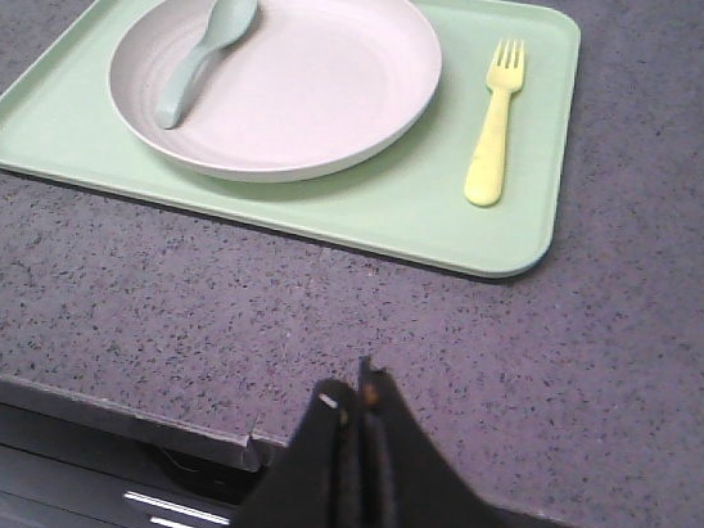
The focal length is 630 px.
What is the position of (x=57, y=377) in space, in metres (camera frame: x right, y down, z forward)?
(-0.147, 0.056, 0.317)

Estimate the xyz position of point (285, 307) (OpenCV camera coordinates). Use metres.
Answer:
(-0.036, 0.024, 0.342)

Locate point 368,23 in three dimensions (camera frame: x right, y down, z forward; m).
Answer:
(0.012, -0.182, 0.479)

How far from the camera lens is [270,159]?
403 mm

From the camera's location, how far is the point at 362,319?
1.105 feet

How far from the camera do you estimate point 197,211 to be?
0.38 metres

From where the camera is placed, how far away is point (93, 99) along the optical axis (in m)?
0.45

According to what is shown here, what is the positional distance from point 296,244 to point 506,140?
156 mm

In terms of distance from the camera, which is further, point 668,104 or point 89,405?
point 668,104

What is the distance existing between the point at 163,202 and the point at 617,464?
0.920 ft

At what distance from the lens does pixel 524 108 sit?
1.409ft

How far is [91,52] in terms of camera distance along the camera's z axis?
479 millimetres

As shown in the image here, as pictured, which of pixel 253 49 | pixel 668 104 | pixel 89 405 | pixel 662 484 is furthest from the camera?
pixel 253 49

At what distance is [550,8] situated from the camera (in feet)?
1.57

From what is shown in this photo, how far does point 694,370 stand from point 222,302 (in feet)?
0.79

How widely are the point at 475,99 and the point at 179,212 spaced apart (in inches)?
8.42

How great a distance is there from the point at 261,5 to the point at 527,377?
0.35 metres

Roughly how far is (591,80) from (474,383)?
0.841ft

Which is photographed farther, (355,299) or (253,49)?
(253,49)

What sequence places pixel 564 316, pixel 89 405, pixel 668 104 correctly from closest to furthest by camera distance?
pixel 89 405, pixel 564 316, pixel 668 104

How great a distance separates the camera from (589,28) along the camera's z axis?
48.6cm

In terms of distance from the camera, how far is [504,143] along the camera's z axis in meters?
0.40
